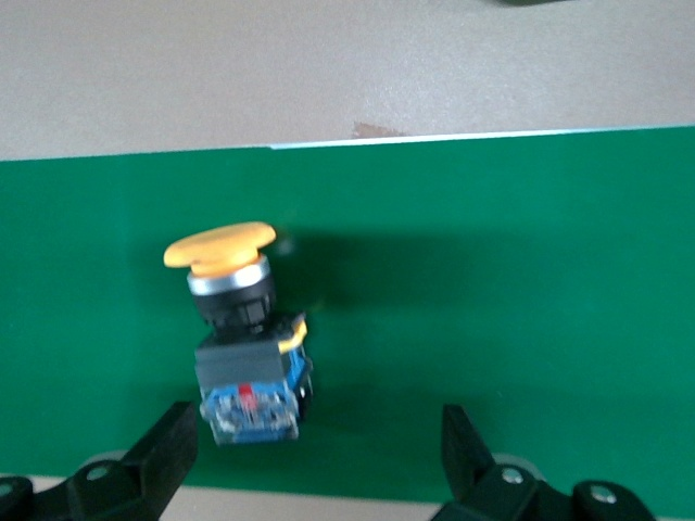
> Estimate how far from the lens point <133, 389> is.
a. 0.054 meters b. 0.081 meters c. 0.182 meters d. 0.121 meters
c
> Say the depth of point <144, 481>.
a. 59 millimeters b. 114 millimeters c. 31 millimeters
b
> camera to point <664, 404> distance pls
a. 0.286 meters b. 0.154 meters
b
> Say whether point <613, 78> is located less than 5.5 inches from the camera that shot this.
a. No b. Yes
a
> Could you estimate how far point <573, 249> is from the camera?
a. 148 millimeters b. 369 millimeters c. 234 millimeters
a
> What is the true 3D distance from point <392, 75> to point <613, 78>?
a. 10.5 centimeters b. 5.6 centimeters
a
